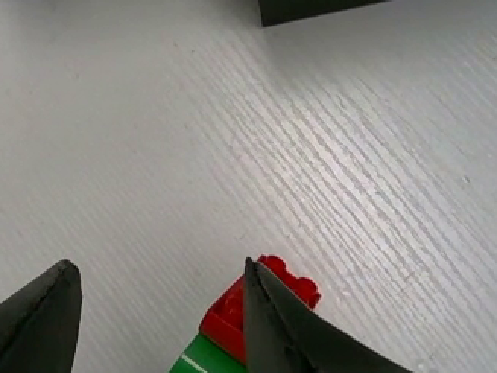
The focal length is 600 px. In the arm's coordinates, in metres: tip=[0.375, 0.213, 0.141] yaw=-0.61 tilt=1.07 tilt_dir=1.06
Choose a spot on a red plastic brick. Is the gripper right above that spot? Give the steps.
Red plastic brick: pixel (221, 326)
Going straight down, the gripper lands at: (220, 294)
Error right in the picture ≈ 0.006 m
Error up in the picture ≈ -0.014 m
Picture right, in the arm's axes = (cos(yaw), sin(yaw)) = (cos(-0.61), sin(-0.61)) = (0.820, -0.573)
Picture up, in the arm's axes = (-sin(yaw), cos(yaw)) = (0.573, 0.820)
Move = error right × picture right + error up × picture up = 0.006 × (0.820, -0.573) + (-0.014) × (0.573, 0.820) = (-0.003, -0.015) m
Target = tip + move = (0.375, 0.213) + (-0.003, -0.015) = (0.372, 0.198) m
Distance to move = √((-0.003)² + (-0.015)²) = 0.015 m
Lined up (within 0.02 m)? 0.015 < 0.02, so yes
